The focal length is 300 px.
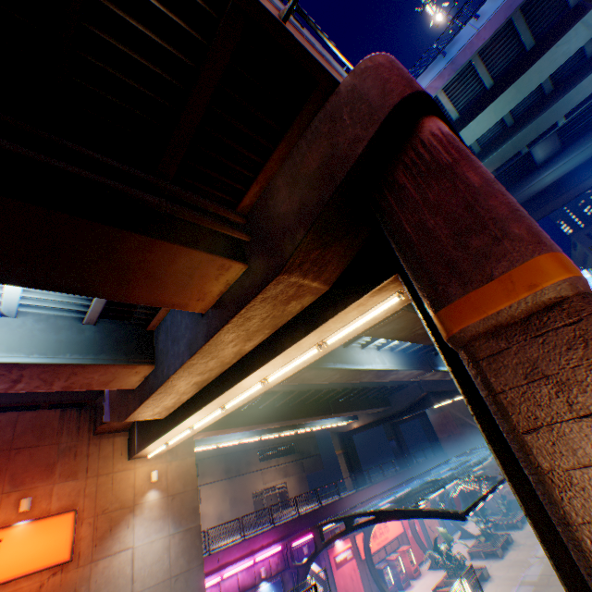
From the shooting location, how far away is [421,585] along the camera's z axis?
23.5 metres

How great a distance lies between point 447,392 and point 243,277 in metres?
34.9

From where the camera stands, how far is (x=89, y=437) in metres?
13.5

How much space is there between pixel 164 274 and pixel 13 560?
1267cm

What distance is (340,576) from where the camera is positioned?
21750mm

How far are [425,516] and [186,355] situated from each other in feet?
45.9

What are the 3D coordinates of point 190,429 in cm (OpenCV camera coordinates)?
(-412, 520, 1151)

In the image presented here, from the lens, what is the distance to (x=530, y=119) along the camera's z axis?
81.4ft

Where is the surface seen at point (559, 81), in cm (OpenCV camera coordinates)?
(2102, -1710, 2364)

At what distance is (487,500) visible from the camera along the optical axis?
36.4 metres

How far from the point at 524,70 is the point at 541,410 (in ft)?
92.2

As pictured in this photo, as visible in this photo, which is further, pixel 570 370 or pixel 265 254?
pixel 265 254

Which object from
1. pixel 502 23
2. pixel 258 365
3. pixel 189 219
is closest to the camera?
pixel 189 219

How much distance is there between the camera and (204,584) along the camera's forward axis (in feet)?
43.8

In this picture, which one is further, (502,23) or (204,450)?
(204,450)

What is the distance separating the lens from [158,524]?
1341 centimetres

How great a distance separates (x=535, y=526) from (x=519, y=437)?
1347mm

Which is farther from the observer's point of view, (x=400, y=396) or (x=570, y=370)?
(x=400, y=396)

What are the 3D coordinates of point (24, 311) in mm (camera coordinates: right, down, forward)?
(-7309, 411, 7969)

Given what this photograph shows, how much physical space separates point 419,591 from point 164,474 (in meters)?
22.5

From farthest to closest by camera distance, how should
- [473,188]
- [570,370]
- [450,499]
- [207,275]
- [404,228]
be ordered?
[450,499], [207,275], [404,228], [473,188], [570,370]

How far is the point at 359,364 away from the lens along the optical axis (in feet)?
55.6

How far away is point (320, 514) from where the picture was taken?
23.5 metres
